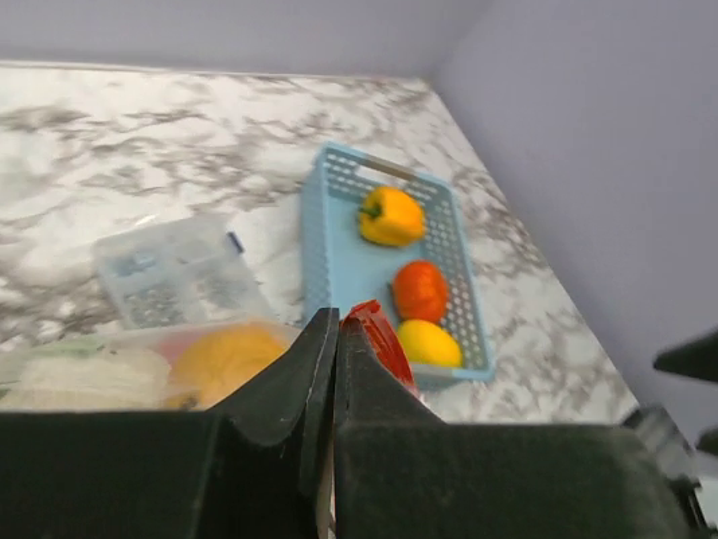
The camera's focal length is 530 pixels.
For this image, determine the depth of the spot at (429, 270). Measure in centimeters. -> It's about 66.1 cm away.
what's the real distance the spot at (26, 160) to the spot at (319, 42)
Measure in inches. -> It comes to 18.3 in.
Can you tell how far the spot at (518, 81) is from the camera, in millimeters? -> That's 946 mm.
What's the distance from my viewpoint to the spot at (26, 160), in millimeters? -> Looks like 535 mm.
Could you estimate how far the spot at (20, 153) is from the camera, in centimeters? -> Close to 53.6 cm.
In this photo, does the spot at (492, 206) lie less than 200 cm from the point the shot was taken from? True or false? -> true
